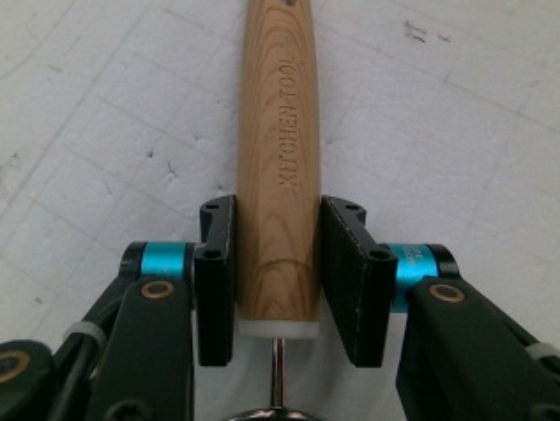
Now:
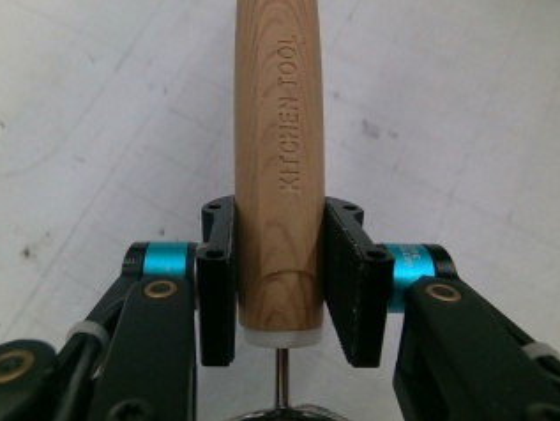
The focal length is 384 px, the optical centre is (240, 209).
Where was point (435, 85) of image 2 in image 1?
out of view
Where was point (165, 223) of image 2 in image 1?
[154, 143]
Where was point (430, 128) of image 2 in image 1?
[495, 29]
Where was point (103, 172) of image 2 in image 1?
[83, 83]
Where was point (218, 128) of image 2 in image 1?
[223, 31]
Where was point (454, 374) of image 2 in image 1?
on the gripper
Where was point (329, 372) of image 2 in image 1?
hidden
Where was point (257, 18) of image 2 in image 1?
moved
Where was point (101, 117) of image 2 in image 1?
[83, 20]
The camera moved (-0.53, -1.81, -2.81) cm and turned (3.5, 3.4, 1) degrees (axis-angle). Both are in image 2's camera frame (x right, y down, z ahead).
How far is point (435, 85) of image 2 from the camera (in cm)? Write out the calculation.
Match in image 1: out of view, so can't triangulate
Depth ≈ 16.5 cm
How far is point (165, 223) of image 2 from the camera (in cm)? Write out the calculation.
Match in image 1: (154, 143)
Lens distortion: small
With the camera's turn undone = (154, 143) rotated by (-3.5, -3.4, -1) degrees = (130, 168)
Shift in y = 168 - 223 = -55 px
Pixels from centre = 168 - 209 = -41 px
Depth = (focal length × move down - pixels from centre × move ahead) / shift = (384 × (-1.81) - (-41) × (-2.81)) / (-55) = (-695.04 - 115.21) / (-55) = -810.25 / (-55) = 14.7 cm
